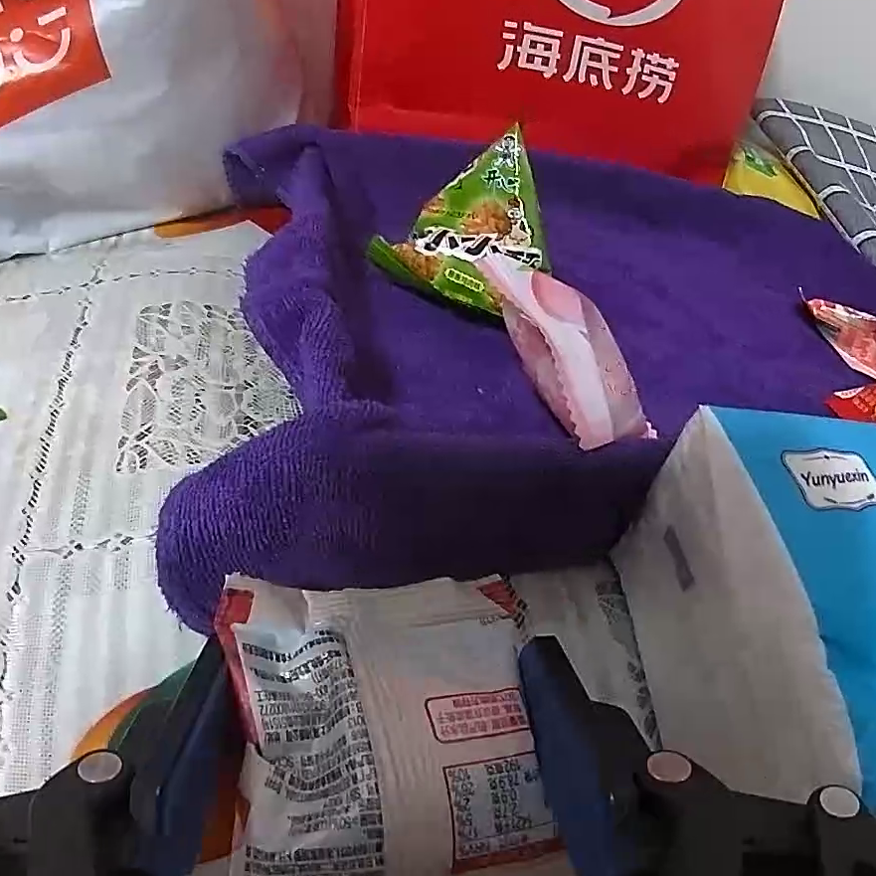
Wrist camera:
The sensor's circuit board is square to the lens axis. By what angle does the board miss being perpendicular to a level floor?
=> ~45 degrees
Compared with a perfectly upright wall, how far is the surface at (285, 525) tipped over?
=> ~32 degrees
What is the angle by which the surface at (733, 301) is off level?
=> ~2 degrees
